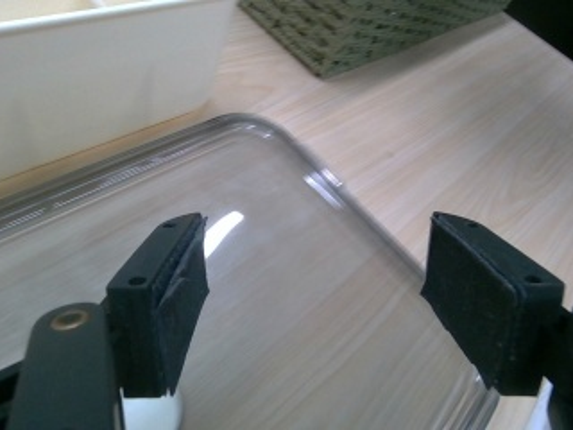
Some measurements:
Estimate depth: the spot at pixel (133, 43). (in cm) Depth: 15.8 centimeters.
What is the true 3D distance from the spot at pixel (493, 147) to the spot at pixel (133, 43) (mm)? Around 281 millimeters, point to point.
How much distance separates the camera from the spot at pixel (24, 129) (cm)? 15.4 centimeters.
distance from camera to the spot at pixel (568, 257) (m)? It's roughly 0.270 meters from the lens.
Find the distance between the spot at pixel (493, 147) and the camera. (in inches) About 12.5 inches from the camera.
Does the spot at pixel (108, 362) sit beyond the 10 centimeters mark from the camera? no
